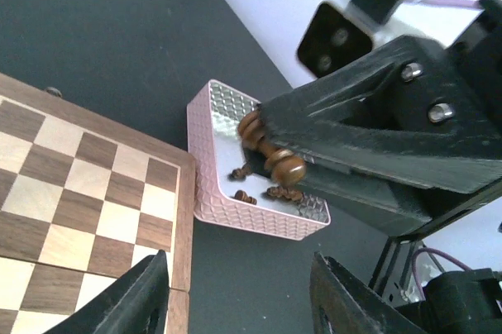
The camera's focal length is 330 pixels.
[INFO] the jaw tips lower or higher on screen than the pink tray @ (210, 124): lower
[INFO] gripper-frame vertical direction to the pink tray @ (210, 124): down
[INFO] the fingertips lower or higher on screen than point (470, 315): higher
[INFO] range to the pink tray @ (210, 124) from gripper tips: 27cm
